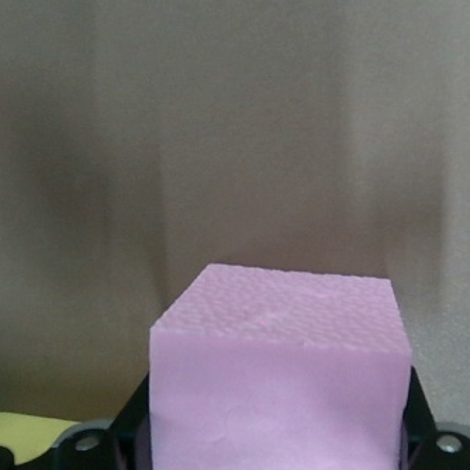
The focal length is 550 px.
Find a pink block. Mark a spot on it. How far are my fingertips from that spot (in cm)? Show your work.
Where the fingertips would meet: pixel (282, 410), depth ≈ 16.4 cm
Pink block: pixel (279, 367), depth ≈ 12.2 cm
Ahead = object depth − fingertip depth = 12.2 − 16.4 = -4.2 cm
Right of the fingertips ≈ 0.2 cm
Down from the fingertips ≈ -2.6 cm
Total distance = √(ahead² + right² + down²) = √((-4.2)² + 0.2² + (-2.6)²) = 4.9 cm
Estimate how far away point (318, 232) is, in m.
0.178
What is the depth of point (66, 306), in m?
0.185
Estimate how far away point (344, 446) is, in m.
0.125
